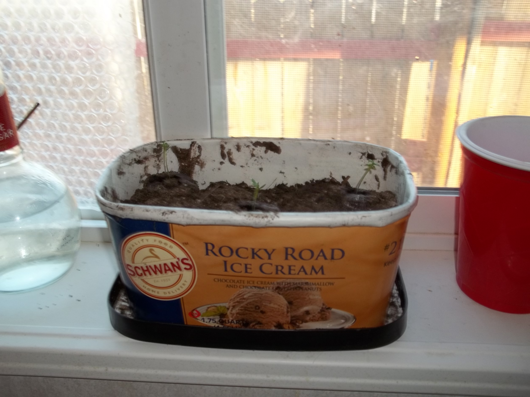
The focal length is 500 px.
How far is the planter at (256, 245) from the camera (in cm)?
33.4
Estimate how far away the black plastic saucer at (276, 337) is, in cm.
35.6
